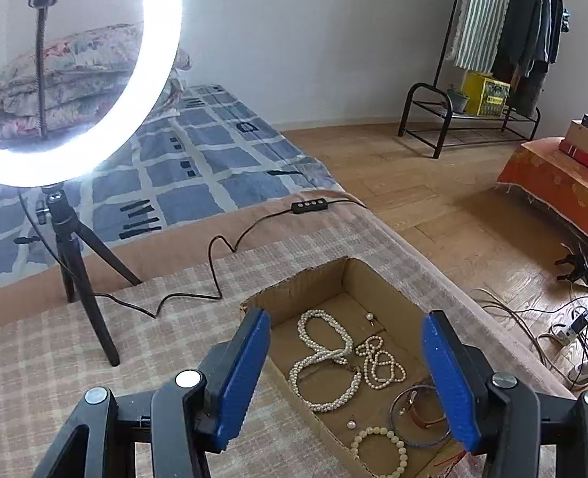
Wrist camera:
Pixel (256, 39) nearer to the lens than pixel (571, 262)?

nope

How far from the camera would you say pixel (198, 414) is (centimeters)?

~7.1 cm

Depth of pixel (431, 23) from the viewer (centimeters)?

~170.3 cm

Give me the direct distance from pixel (141, 118) to pixel (339, 296). Use centimeters.

~32.5 cm

What's farther from the viewpoint: pixel (141, 118) or pixel (188, 357)?

pixel (188, 357)

